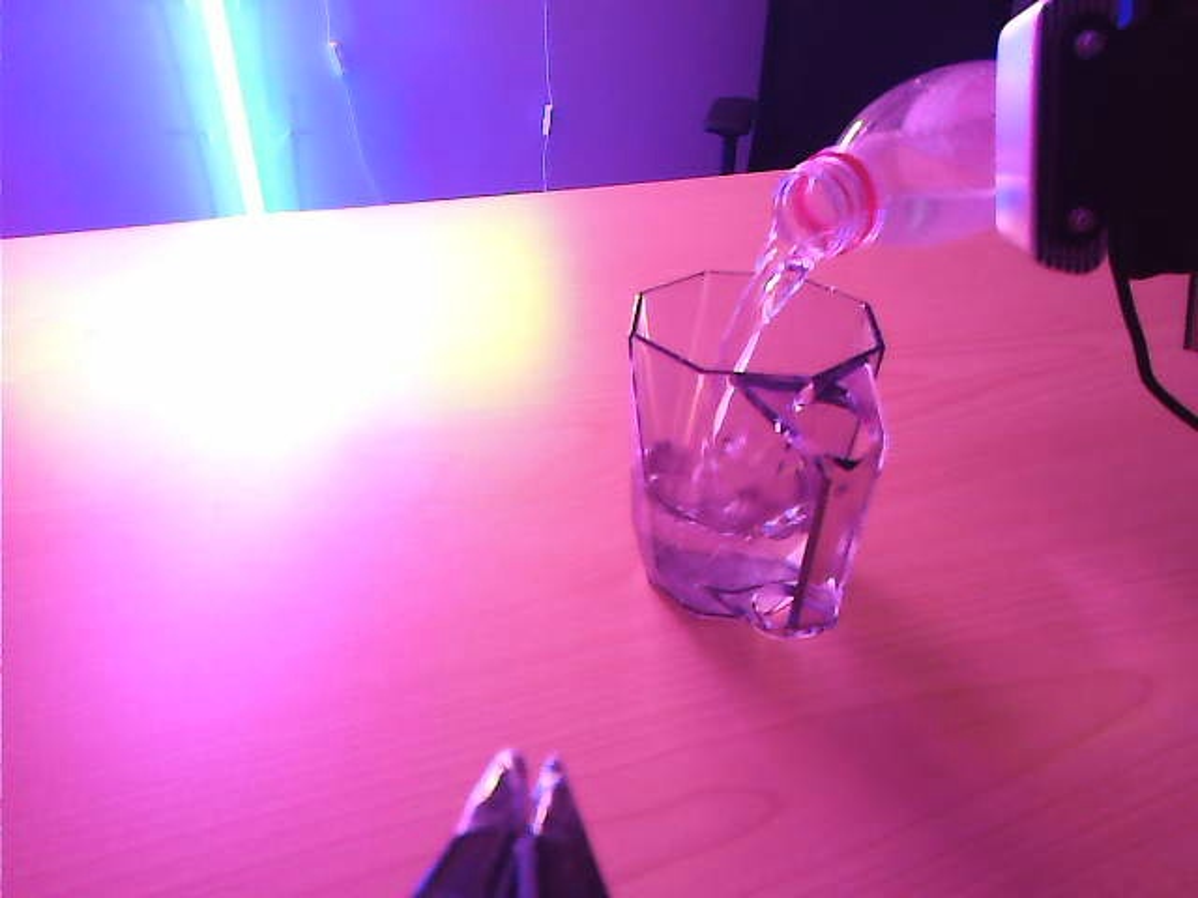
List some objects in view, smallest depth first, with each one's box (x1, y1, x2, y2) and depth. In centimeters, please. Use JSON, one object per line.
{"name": "clear drinking glass", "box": [629, 271, 885, 636], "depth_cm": 25.3}
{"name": "black office chair", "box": [706, 97, 756, 174], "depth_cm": 153.1}
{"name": "neon light tube", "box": [200, 0, 266, 215], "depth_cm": 162.9}

